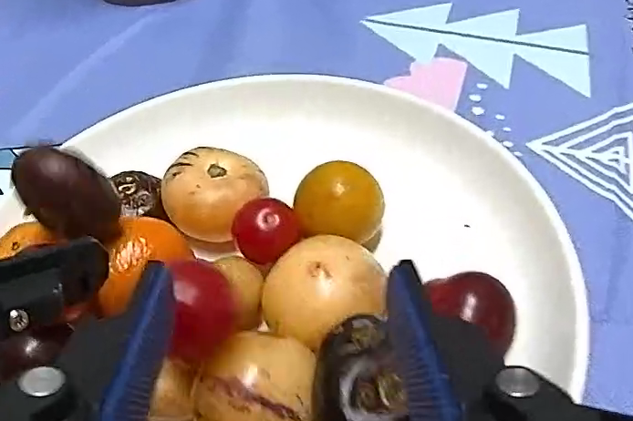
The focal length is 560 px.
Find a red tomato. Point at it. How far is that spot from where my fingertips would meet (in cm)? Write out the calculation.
Where the fingertips would meet: pixel (281, 291), depth ≈ 12.9 cm
Red tomato: pixel (264, 230), depth ≈ 21.0 cm
Ahead = object depth - fingertip depth = 21.0 - 12.9 = 8.1 cm
Right of the fingertips ≈ -0.6 cm
Down from the fingertips ≈ -0.1 cm
Total distance = sqrt(ahead^2 + right^2 + down^2) = sqrt(8.1^2 + (-0.6)^2 + (-0.1)^2) = 8.1 cm
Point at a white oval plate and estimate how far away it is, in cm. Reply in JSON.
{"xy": [466, 205], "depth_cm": 23.4}
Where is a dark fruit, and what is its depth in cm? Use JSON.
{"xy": [359, 403], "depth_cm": 13.6}
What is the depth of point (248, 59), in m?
0.379
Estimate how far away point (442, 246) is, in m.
0.227
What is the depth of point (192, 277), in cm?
16.1
